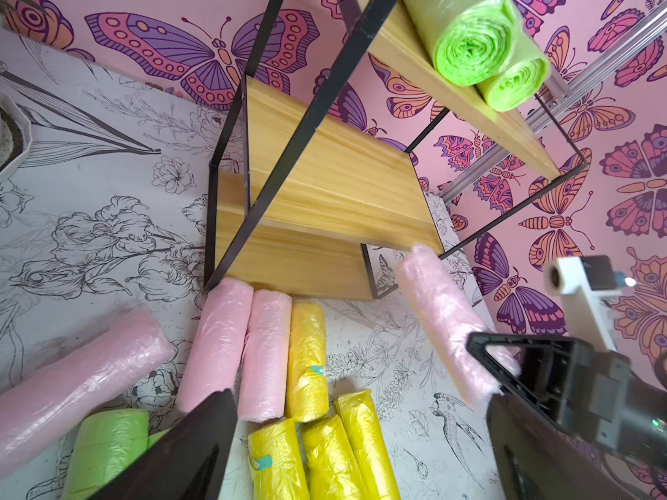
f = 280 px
[request] Compare the pink roll at (41, 419) and the lime green roll at (468, 32): which one is farther from the gripper's fingertips?
[reply] The pink roll
[request] Is the claw left of the yellow roll at (274, 458)? (yes/no)
[reply] No
[request] Destination is the yellow roll at (274, 458). Moving the lime green roll at (468, 32) there: closer to the camera or farther from the camera?
[reply] Farther
[request] As seen in the frame, should the lime green roll at (468, 32) be carried up or down to reach the yellow roll at (274, 458)?
[reply] Down
